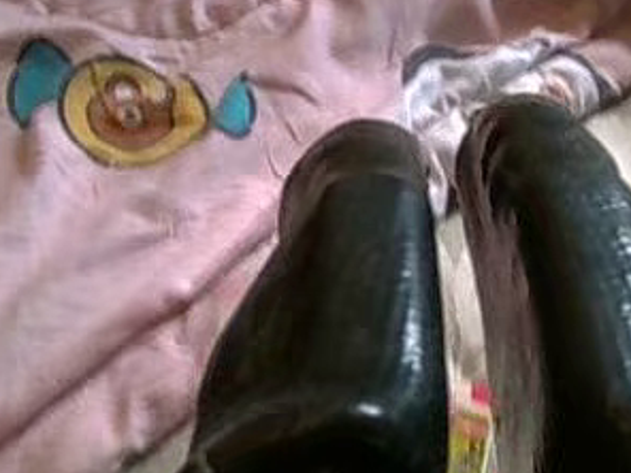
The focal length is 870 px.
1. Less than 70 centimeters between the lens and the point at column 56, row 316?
yes
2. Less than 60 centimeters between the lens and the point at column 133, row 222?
yes
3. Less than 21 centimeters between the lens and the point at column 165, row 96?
no
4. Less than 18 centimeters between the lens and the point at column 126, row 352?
no
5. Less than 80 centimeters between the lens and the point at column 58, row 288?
yes
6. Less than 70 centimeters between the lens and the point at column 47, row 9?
yes
